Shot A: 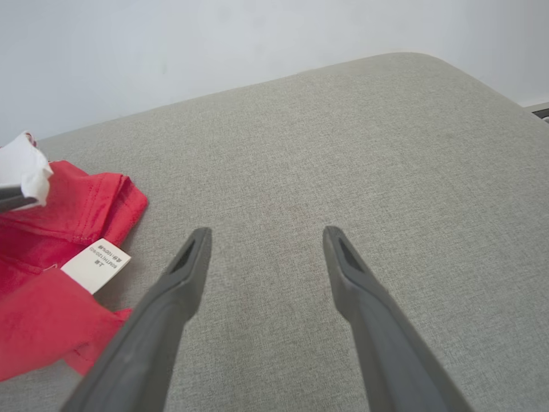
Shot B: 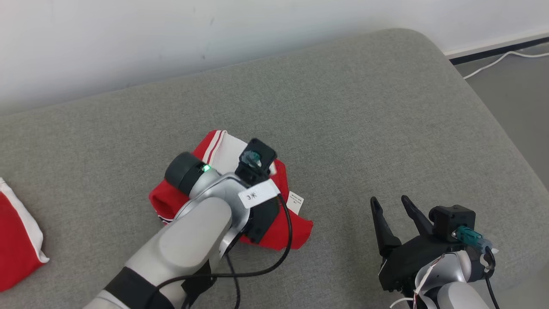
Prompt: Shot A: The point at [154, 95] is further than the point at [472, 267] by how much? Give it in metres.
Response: 0.347 m

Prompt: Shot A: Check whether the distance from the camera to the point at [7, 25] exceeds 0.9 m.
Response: No

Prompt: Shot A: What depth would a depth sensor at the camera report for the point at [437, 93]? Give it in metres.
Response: 0.320 m

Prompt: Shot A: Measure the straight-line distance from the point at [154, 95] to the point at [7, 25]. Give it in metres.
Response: 0.231 m

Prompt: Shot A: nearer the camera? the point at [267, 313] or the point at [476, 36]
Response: The point at [267, 313]

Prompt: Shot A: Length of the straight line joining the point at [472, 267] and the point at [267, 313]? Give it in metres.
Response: 0.137 m

